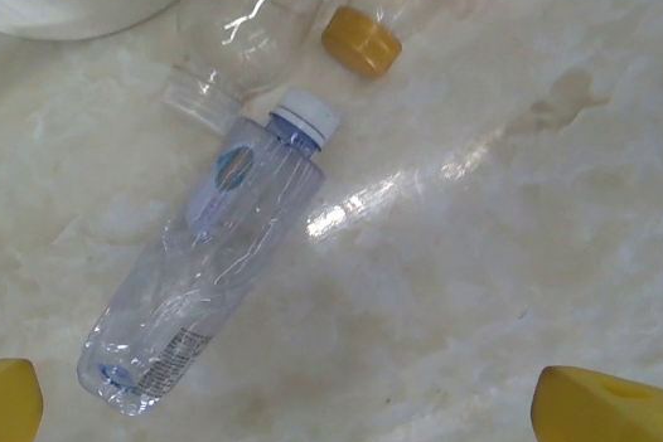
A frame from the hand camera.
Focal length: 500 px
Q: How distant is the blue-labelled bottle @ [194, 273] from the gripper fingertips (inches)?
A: 6.4 inches
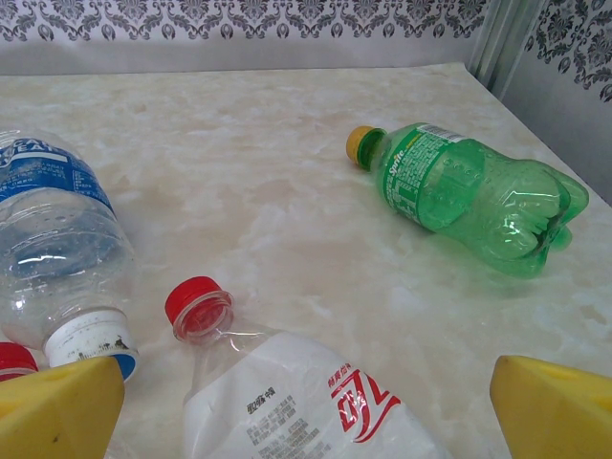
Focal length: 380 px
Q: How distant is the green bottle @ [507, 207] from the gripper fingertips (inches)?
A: 6.2 inches
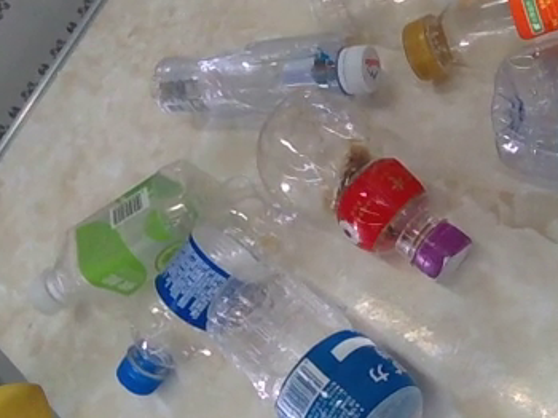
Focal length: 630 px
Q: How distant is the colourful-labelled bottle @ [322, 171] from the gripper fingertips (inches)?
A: 12.7 inches
